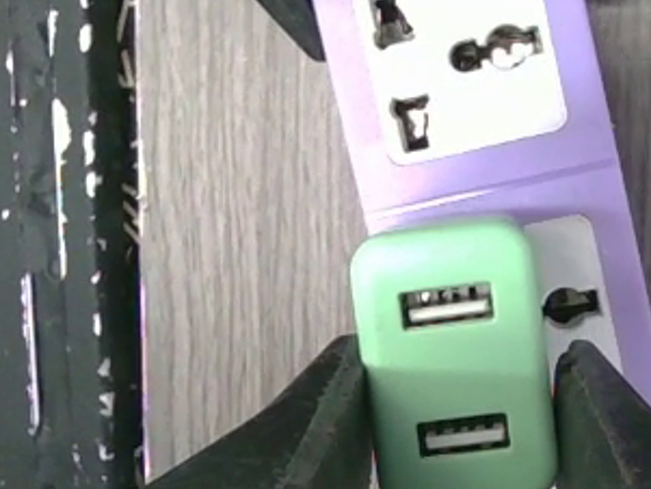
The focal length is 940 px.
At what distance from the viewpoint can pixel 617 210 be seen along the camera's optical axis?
163 millimetres

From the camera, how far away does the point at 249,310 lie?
22.2 cm

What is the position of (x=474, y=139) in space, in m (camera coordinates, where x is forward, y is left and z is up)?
(0.167, -0.027, 0.019)

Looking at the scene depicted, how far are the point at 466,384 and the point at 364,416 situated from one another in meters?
0.015

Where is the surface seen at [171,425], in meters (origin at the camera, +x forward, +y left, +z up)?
(0.231, 0.035, -0.043)

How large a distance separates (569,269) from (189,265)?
0.312 ft

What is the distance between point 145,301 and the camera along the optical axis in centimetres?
22.9

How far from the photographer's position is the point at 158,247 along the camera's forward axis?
226 mm

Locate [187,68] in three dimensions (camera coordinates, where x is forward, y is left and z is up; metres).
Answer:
(0.218, 0.030, 0.040)

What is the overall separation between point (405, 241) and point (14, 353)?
143 millimetres

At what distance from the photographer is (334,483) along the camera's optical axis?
0.108 m

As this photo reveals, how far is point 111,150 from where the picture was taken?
9.00 inches

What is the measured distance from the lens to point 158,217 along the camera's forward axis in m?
0.224

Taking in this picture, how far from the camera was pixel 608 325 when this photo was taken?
0.165 m

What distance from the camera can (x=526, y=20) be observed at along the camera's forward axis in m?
0.163

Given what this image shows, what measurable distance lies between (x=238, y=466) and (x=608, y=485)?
0.036 m

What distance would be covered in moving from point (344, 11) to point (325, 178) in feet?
0.161

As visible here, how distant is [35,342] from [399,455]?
0.439ft
